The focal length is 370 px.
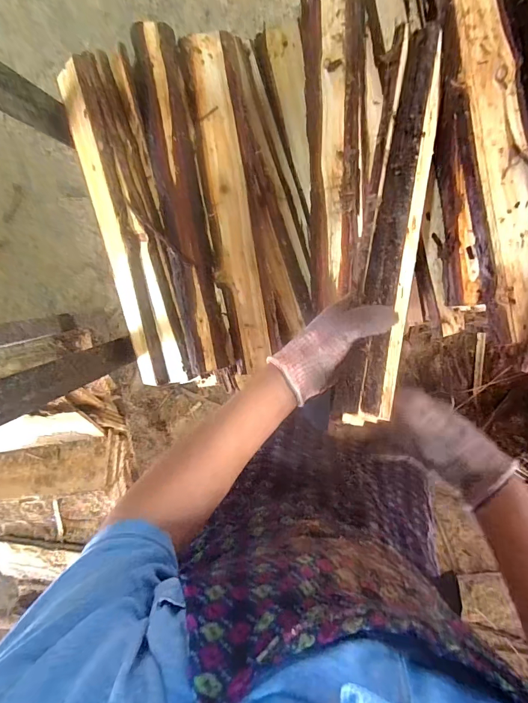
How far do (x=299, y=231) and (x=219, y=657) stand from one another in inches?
20.83

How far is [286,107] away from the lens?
567mm

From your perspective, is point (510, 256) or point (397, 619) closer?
point (397, 619)

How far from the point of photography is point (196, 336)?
563mm

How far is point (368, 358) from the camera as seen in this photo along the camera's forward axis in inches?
15.38

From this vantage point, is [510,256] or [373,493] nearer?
[510,256]

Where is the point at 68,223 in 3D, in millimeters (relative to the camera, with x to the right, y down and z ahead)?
(-673, -442, 1285)

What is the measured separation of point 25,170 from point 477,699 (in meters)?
1.61

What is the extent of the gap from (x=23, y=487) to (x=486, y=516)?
1.22 meters

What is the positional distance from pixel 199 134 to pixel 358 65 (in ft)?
0.79

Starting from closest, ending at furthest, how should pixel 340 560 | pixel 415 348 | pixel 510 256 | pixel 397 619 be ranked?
pixel 397 619 < pixel 340 560 < pixel 510 256 < pixel 415 348

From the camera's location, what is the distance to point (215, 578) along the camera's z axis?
240mm

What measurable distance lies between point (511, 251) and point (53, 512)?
4.329 feet

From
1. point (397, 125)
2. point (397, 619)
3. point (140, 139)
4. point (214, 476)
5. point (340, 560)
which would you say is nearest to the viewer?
point (397, 619)

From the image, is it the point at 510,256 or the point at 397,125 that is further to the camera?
the point at 510,256

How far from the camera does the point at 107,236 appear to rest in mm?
603

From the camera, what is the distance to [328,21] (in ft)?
1.63

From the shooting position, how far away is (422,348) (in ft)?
3.98

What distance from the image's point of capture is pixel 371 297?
40.1cm

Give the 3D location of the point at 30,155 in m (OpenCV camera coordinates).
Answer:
(-0.776, -0.652, 1.240)

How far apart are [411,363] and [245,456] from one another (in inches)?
38.88

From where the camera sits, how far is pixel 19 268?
1.37m

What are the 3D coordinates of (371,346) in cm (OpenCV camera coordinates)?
(11.3, -0.5, 39.2)
